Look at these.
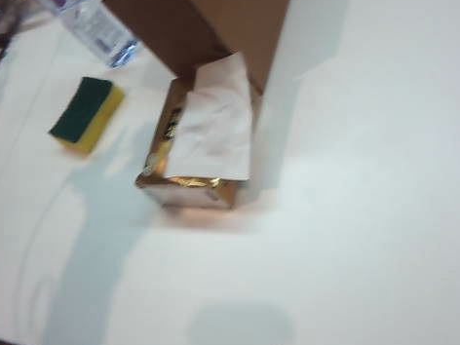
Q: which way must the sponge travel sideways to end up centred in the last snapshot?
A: right
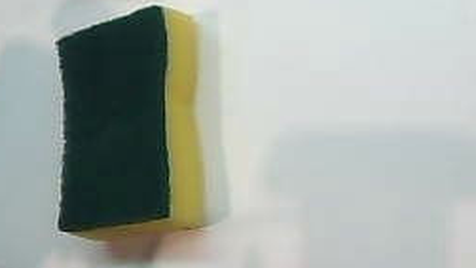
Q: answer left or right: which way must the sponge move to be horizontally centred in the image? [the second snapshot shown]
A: right
